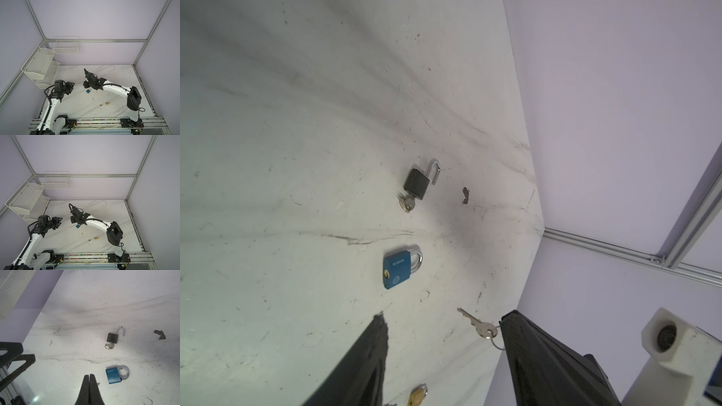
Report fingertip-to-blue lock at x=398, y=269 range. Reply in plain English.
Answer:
Straight-line range from the fingertips to the blue lock at x=398, y=269: 20.7 centimetres.
